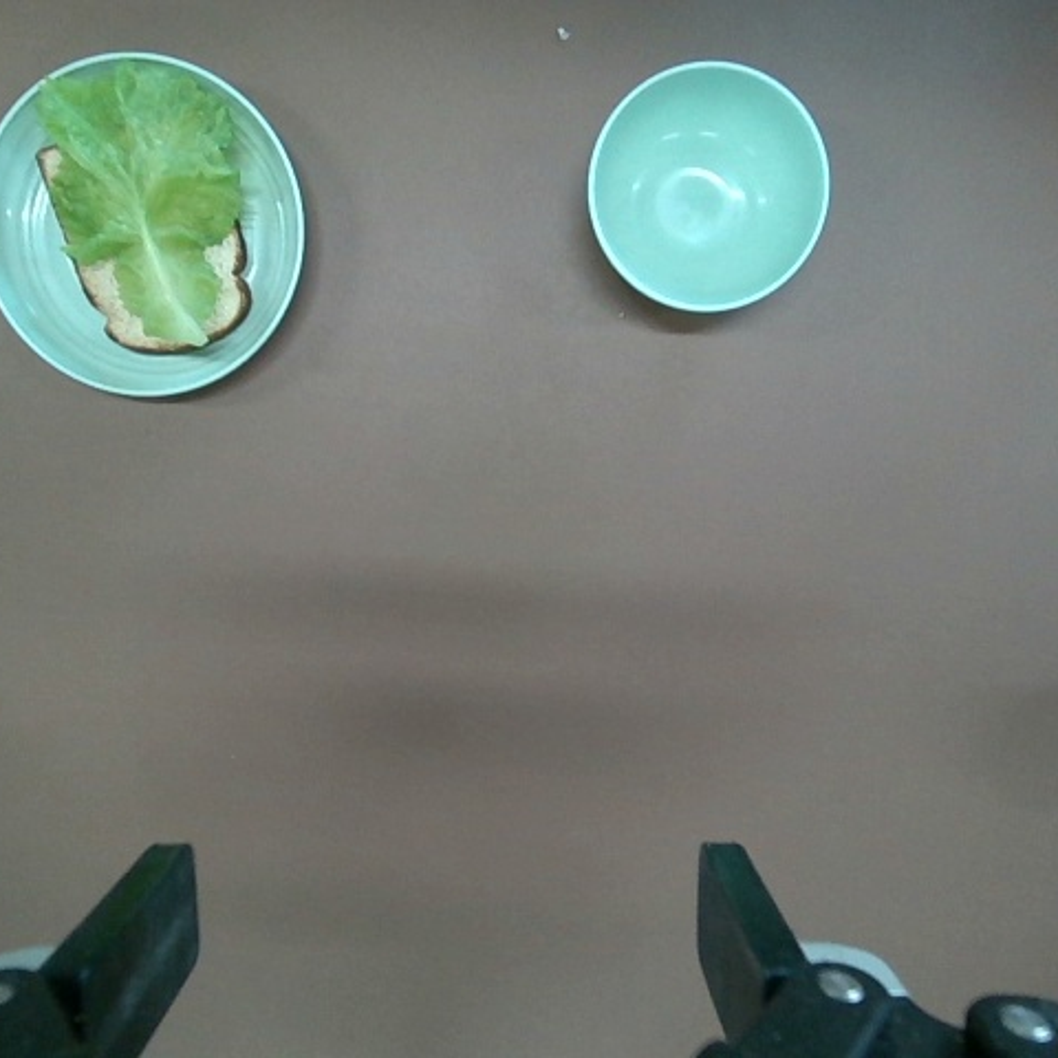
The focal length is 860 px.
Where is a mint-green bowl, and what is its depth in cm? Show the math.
Pixel: (708, 170)
Opposite edges: (709, 62), (709, 311)
Apparent size = 311 - 62 = 249 px
Actual size ≈ 13.6 cm
Depth = focal length * actual size / apparent size = 860 * 13.6 / 249 = 47.0 cm
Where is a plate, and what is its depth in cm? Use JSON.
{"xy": [34, 281], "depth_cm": 52.9}
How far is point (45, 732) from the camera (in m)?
0.58
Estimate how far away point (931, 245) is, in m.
0.52
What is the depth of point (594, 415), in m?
0.54
